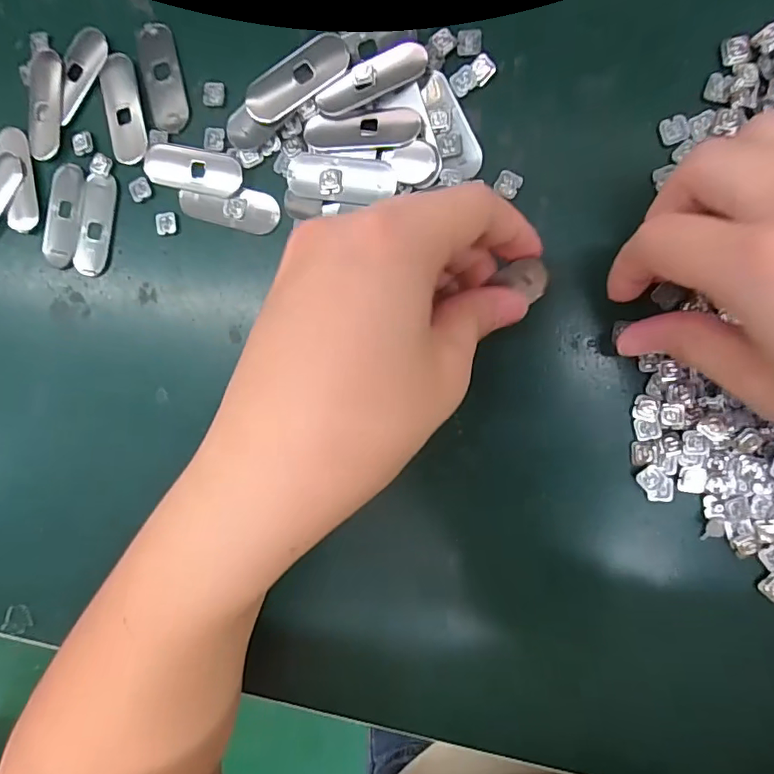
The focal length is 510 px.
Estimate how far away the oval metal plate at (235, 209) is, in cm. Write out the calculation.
Edges: (178, 193), (279, 219)
Real size ≈ 4.9 cm
Apparent size = √((279 − 178)² + (219 − 193)²) = 104 px
Distance from the camera = focal length × real size / apparent size = 510 × 4.9 / 104 = 24.0 cm
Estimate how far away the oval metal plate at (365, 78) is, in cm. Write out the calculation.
Edges: (316, 106), (427, 53)
Real size ≈ 5.4 cm
Apparent size = √((427 − 316)² + (106 − 53)²) = 123 px
Distance from the camera = focal length × real size / apparent size = 510 × 5.4 / 123 = 22.4 cm
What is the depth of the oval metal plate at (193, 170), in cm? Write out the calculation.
Edges: (144, 161), (243, 180)
Real size ≈ 4.7 cm
Apparent size = √((243 − 144)² + (180 − 161)²) = 101 px
Distance from the camera = focal length × real size / apparent size = 510 × 4.7 / 101 = 23.7 cm
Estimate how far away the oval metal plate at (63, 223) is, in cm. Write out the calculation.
Edges: (71, 163), (56, 268)
Real size ≈ 5.2 cm
Apparent size = √((71 − 56)² + (268 − 163)²) = 106 px
Distance from the camera = focal length × real size / apparent size = 510 × 5.2 / 106 = 25.0 cm
